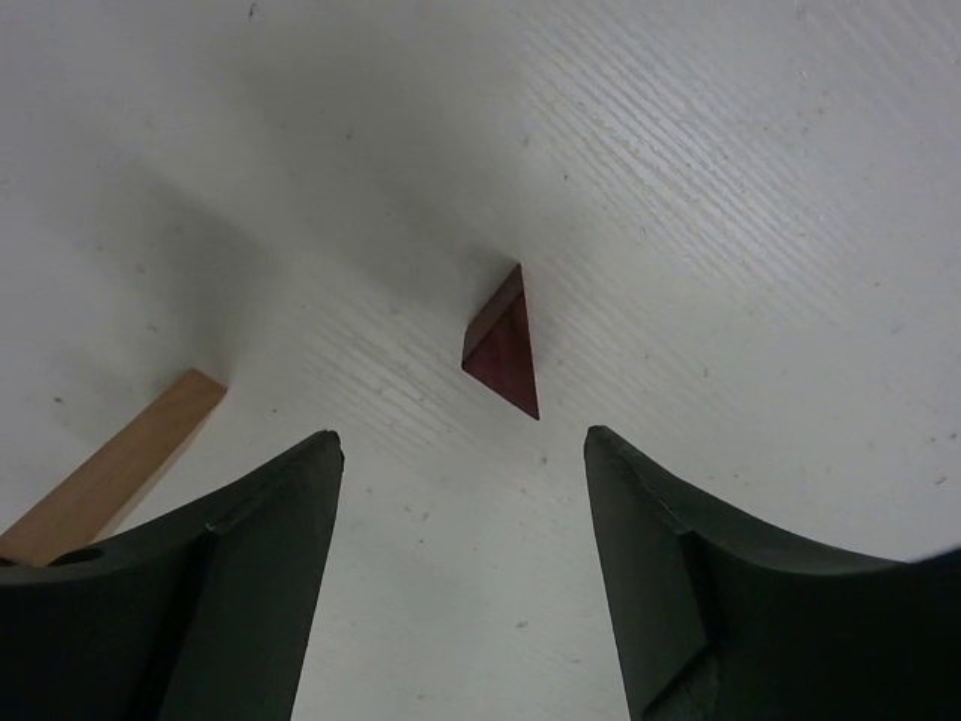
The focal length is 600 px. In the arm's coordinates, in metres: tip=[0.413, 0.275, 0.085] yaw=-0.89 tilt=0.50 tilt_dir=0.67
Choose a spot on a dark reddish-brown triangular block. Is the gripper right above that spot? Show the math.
Dark reddish-brown triangular block: pixel (503, 346)
Spot straight below the gripper: (467, 362)
Error right in the image: about 0.011 m
Error up in the image: about 0.015 m
Image right, in the arm's axes = (cos(yaw), sin(yaw)) = (cos(-0.89), sin(-0.89)) = (0.629, -0.777)
Image up, in the arm's axes = (-sin(yaw), cos(yaw)) = (0.777, 0.629)
Move = error right * image right + error up * image up = 0.011 * (0.629, -0.777) + 0.015 * (0.777, 0.629) = (0.019, 0.001) m
New position = tip + move = (0.413, 0.275) + (0.019, 0.001) = (0.432, 0.276) m
Distance to move = sqrt(0.019^2 + 0.001^2) = 0.019 m
Lined up (within 0.02 m)? 0.019 < 0.02, so yes
